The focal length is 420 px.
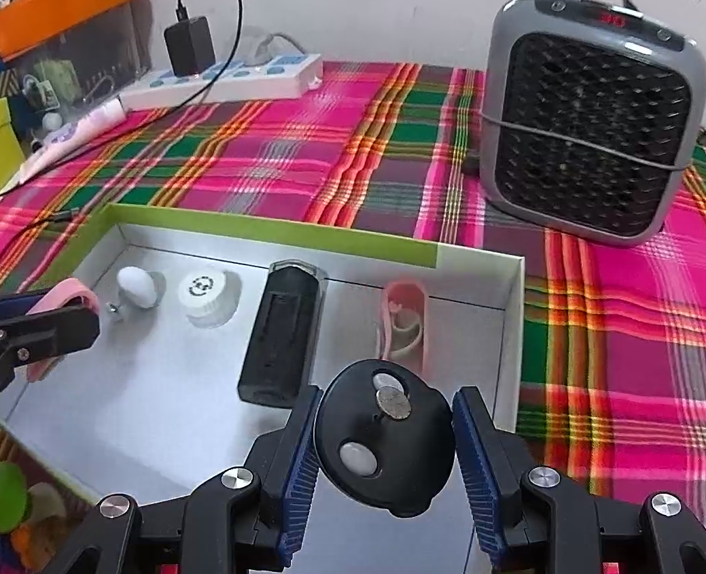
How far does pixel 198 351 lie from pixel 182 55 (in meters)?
0.375

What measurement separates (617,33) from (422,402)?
177mm

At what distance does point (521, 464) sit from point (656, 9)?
1.818ft

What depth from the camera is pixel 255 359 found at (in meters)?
0.161

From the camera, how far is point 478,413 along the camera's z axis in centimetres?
9.9

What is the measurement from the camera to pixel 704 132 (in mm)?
333

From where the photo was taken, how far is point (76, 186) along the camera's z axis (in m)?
0.323

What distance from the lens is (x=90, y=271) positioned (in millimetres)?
222

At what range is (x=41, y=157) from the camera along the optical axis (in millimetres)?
357

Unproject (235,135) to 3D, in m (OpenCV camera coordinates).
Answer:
(-0.103, -0.130, 0.337)

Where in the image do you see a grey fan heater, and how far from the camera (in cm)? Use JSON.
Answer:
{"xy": [592, 123], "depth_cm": 16.6}

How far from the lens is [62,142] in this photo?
0.364 meters

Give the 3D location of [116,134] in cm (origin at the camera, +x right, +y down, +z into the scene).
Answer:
(-26.6, -16.8, 39.1)

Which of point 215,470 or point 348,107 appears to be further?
point 348,107

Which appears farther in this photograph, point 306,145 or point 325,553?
point 306,145

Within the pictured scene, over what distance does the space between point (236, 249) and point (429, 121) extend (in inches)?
8.11

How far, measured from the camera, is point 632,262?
0.666 ft

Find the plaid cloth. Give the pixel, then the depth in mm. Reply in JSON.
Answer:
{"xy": [660, 347], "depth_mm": 166}

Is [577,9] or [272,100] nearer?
[577,9]
